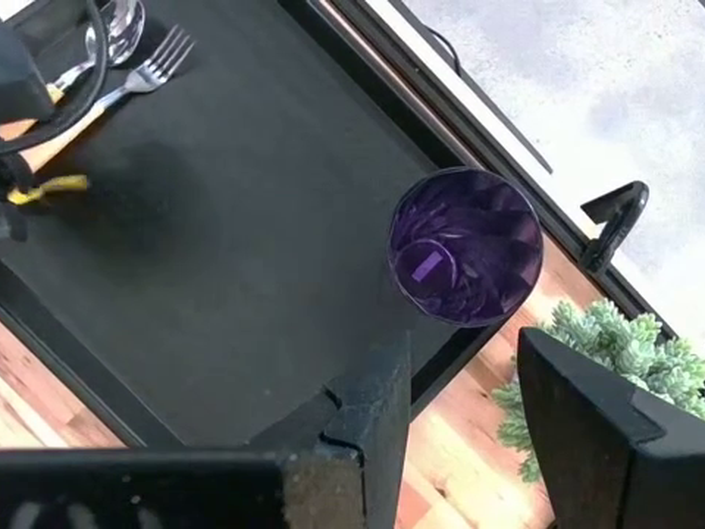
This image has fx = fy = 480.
What is the separation between the fingertips and the plant at 661,366? Reply in plain English. The straight-line distance between the gripper tips and the plant at 661,366 is 0.256 metres.
fingertips to the fork at 149,75 under 0.6 metres? yep
